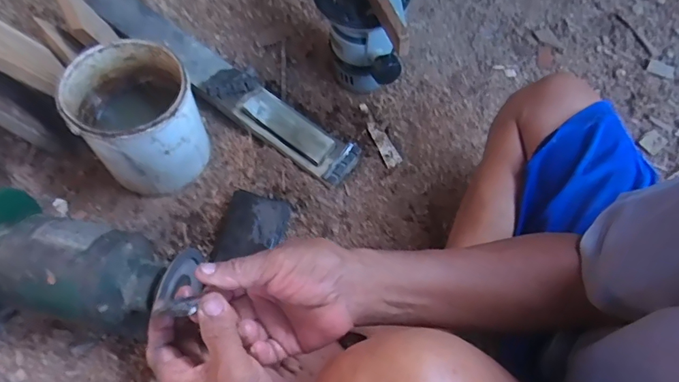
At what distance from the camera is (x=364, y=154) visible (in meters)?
0.840

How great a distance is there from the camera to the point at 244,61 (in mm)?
953

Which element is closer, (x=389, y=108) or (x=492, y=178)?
(x=492, y=178)

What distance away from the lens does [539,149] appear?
0.588 meters

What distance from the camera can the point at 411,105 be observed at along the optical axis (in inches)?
35.04

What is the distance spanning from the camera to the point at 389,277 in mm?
374

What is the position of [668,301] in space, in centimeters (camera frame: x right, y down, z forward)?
(21.9, 7.4, 30.2)

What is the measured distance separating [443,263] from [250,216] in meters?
0.430

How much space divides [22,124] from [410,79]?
2.158 feet

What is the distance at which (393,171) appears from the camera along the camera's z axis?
2.696 feet

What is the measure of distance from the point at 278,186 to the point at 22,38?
464mm

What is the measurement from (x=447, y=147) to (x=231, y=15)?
535 millimetres

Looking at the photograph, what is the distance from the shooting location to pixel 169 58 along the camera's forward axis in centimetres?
73.4

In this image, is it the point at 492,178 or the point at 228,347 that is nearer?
the point at 228,347

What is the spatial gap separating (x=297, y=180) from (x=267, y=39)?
0.345 metres

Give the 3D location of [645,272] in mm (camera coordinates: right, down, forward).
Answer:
(211, 56, 314)

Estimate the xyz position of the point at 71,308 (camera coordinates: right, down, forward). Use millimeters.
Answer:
(-324, 144, 573)

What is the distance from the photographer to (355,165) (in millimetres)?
820

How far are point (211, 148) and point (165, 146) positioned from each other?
150mm

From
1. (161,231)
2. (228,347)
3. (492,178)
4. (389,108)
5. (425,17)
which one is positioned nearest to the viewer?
(228,347)

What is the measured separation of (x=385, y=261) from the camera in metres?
0.378

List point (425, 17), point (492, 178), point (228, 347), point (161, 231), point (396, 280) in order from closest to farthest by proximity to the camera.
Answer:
point (228, 347)
point (396, 280)
point (492, 178)
point (161, 231)
point (425, 17)

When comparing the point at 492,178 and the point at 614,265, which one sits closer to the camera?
the point at 614,265
